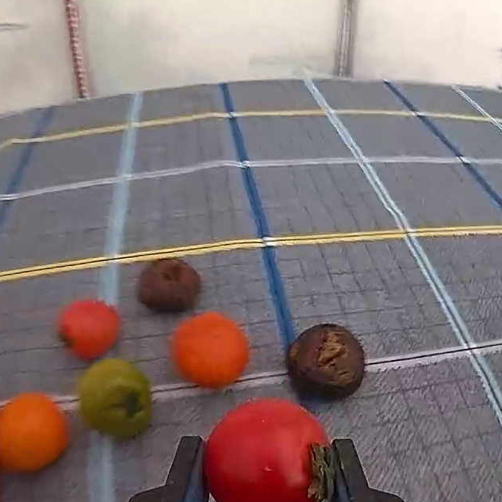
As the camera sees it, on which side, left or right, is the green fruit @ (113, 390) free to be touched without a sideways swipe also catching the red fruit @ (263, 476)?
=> left
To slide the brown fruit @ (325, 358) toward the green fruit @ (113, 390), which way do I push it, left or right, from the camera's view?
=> left
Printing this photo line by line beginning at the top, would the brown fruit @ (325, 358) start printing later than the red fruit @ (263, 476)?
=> no
